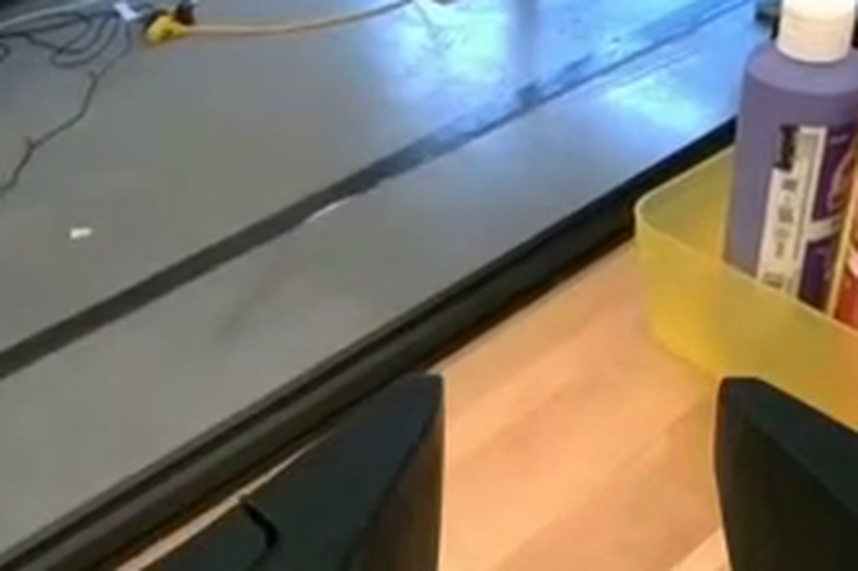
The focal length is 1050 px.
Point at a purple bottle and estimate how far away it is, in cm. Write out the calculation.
Location: (804, 72)
Endpoints: (737, 128), (854, 151)
Span in pixels = sqrt((854 - 737)^2 + (151 - 128)^2) = 119 px
Actual span: about 4.6 cm
Depth = focal length * actual span / span in pixels = 1050 * 4.6 / 119 = 40.6 cm
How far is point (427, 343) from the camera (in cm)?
47.1
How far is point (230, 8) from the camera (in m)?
2.978
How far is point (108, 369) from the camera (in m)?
1.746
